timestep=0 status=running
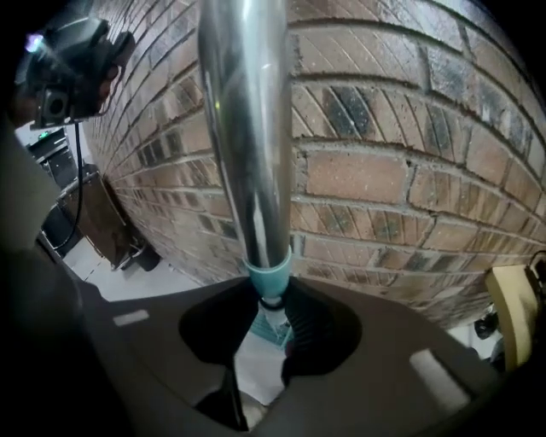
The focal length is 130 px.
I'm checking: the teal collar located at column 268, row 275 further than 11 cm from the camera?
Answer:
no
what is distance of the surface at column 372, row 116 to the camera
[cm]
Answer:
8.1 cm
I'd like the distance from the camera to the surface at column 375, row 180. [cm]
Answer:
11.3 cm
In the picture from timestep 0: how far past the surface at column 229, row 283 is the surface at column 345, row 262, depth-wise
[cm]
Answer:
11.7 cm
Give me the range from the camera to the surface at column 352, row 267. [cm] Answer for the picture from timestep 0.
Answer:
19.8 cm
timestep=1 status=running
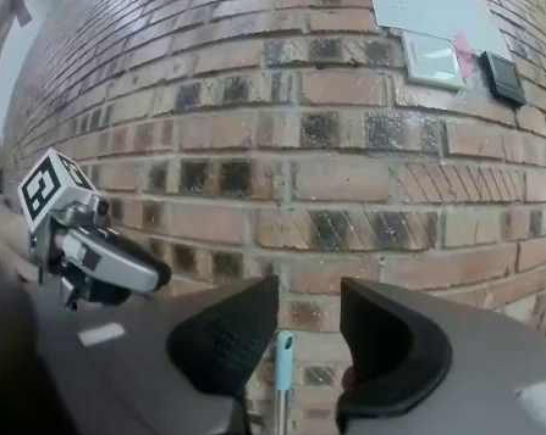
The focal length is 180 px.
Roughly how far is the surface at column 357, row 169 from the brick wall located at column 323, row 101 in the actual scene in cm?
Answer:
9.8 cm
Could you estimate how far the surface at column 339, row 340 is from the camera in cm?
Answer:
23.2 cm
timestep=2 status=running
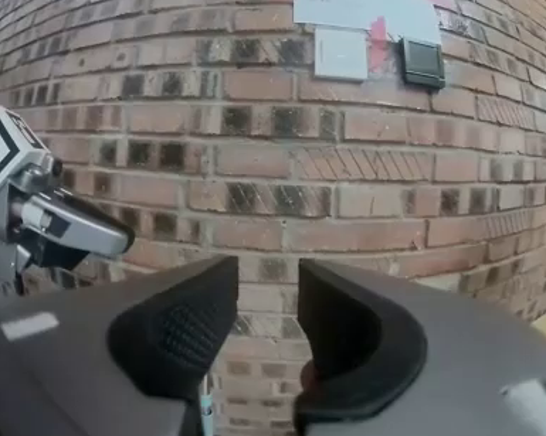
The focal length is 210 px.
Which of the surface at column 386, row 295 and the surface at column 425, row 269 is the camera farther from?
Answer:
the surface at column 425, row 269
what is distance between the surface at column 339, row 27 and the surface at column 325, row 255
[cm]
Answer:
39.2 cm
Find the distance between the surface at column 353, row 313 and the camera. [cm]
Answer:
7.8 cm
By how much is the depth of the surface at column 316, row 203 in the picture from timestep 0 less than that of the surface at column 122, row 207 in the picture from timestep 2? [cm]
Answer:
19.2 cm
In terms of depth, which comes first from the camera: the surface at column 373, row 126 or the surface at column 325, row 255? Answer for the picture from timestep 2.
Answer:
the surface at column 373, row 126
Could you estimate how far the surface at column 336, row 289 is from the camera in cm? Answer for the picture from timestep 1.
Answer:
22.3 cm
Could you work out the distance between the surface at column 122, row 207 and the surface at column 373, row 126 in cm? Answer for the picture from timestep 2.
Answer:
46.1 cm
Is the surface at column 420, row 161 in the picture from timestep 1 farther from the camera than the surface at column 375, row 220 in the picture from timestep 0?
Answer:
yes
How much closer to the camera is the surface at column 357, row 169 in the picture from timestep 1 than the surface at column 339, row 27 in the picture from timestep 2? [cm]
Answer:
6.0 cm
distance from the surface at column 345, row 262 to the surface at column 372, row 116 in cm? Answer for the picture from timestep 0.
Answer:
20.8 cm
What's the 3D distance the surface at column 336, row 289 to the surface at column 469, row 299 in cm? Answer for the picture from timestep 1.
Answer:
21.4 cm
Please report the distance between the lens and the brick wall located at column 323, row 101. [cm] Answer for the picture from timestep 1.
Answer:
19.6 cm
